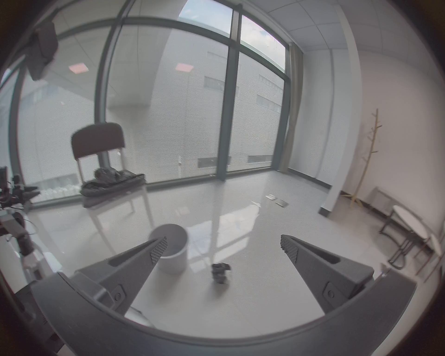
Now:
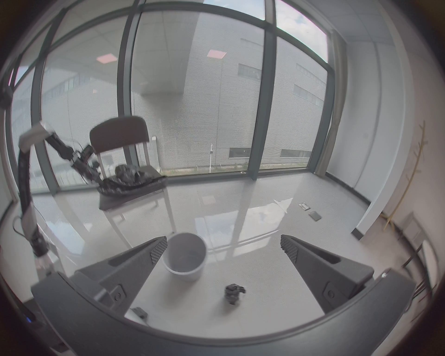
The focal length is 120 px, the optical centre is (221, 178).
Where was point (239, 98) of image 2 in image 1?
[204, 108]
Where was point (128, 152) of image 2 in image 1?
[102, 161]
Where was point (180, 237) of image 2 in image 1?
[162, 229]
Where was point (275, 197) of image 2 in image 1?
[245, 193]
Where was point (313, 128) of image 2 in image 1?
[272, 131]
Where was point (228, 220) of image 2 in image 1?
[205, 217]
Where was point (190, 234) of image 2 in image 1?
[173, 225]
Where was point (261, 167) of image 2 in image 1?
[229, 169]
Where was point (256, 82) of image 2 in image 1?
[219, 94]
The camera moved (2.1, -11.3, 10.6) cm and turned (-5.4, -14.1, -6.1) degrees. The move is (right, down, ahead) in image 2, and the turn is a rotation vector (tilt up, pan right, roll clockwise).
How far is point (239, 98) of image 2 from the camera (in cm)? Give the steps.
Match in image 1: (204, 108)
Lens distortion: too large to triangulate
Depth by eye: about 121.6 cm
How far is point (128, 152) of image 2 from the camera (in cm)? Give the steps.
Match in image 1: (102, 161)
Lens distortion: too large to triangulate
Depth by eye: about 97.8 cm
